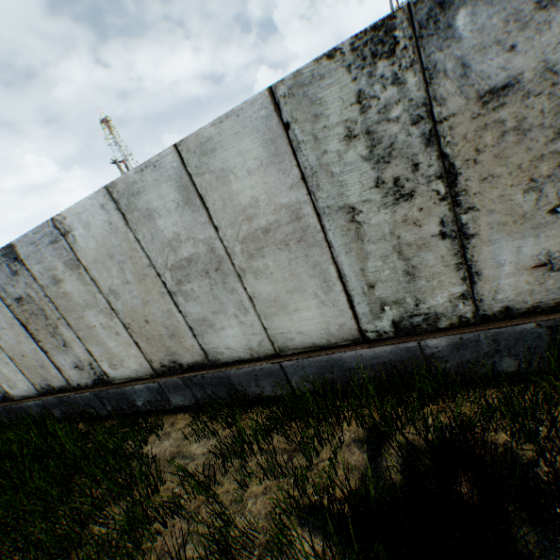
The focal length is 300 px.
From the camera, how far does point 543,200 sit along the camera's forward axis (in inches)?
102

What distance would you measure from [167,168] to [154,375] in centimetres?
354

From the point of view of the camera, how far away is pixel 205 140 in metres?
3.26

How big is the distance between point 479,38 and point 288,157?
1716 mm

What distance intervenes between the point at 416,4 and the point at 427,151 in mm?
1055

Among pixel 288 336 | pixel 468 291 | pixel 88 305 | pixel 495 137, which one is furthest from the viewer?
pixel 88 305

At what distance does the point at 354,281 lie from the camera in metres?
3.41

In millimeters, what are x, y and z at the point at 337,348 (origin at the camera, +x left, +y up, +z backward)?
(-750, -884, -3862)

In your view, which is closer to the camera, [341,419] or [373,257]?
[373,257]

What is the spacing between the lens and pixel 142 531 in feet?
11.2

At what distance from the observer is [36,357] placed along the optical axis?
6167 millimetres

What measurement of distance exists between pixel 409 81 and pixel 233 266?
2568 millimetres

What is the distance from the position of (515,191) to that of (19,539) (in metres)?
7.08

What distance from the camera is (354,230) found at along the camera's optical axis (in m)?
3.17

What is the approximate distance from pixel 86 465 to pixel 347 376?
4.39 meters

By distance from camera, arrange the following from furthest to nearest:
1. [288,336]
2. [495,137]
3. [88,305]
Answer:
[88,305] → [288,336] → [495,137]

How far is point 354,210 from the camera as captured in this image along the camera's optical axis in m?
3.10

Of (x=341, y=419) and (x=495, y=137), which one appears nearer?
(x=495, y=137)

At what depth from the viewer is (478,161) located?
261cm

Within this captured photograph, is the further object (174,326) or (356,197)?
(174,326)

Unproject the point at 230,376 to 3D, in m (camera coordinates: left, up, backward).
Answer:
(0.76, -1.49, -4.63)

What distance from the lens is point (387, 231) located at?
3.08 metres

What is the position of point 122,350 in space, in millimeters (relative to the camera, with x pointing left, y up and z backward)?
(2725, -1217, -5217)
